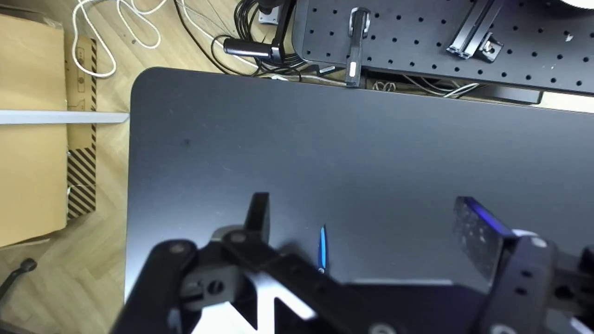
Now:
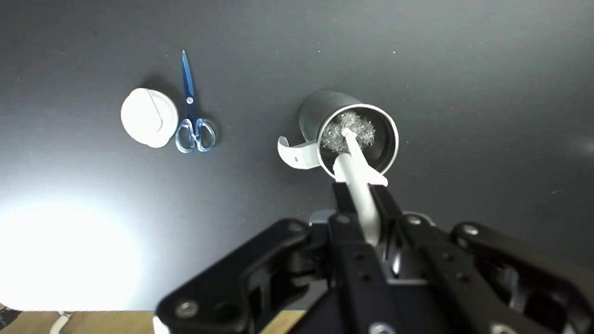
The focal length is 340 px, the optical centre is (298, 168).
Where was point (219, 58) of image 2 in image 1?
[357, 238]
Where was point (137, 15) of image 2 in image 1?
[288, 190]
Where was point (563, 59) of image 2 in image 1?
out of view
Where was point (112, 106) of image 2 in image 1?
hidden
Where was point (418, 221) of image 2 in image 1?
on the gripper
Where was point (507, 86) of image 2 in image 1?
out of view
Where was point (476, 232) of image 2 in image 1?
on the gripper
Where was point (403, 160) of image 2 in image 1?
out of view
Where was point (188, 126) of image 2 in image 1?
hidden
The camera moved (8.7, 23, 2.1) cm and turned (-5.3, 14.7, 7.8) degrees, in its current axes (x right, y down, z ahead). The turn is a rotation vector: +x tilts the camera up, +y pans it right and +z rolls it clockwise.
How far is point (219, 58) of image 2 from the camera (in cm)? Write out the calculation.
In image 1: (357, 238)
Lens distortion: small
Without the rotation = (357, 238) rotated by (5.3, -14.7, -7.8) degrees = (276, 202)
Parallax in y = 202 - 58 = 144 px
Pixels from centre = 202 - 168 = 34 px
Depth = (focal length · move down - pixels from centre · move ahead) / parallax = (340 · 23 - 34 · 2.1) / 144 = (7820 - 71.4) / 144 = 7748.6 / 144 = 53.8 cm
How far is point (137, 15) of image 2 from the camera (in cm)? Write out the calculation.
In image 1: (288, 190)
Lens distortion: small
Without the rotation = (288, 190) rotated by (5.3, -14.7, -7.8) degrees = (199, 166)
Parallax in y = 166 - 15 = 151 px
Pixels from centre = 166 - 168 = -2 px
Depth = (focal length · move down - pixels from centre · move ahead) / parallax = (340 · 23 - (-2) · 2.1) / 151 = (7820 - (-4.2)) / 151 = 7824.2 / 151 = 51.8 cm
